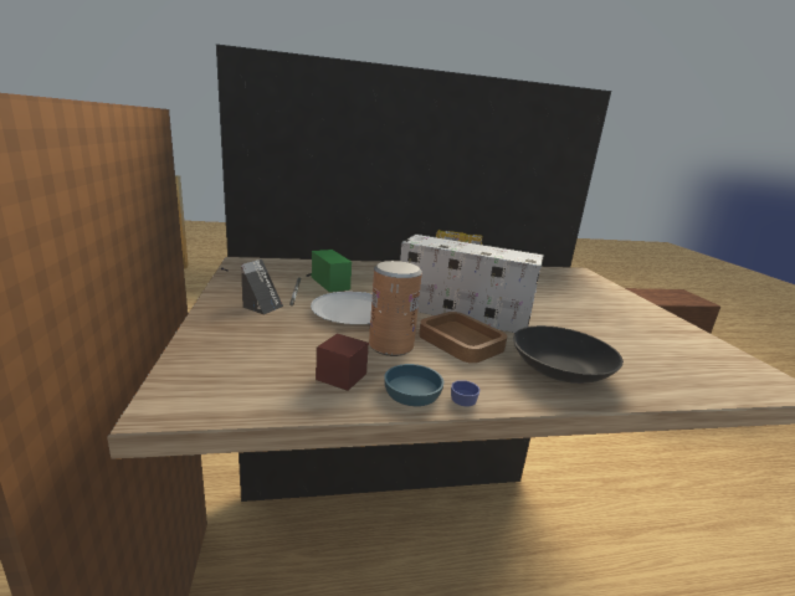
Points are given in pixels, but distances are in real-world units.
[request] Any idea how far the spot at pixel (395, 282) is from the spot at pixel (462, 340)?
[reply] 0.160 meters
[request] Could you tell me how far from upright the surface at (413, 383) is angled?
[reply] 89°
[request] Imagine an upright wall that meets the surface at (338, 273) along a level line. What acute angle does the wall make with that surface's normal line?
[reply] 90°
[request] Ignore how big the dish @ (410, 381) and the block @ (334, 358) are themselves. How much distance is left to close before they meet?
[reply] 0.030 meters
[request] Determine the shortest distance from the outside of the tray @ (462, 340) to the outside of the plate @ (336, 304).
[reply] 0.055 meters
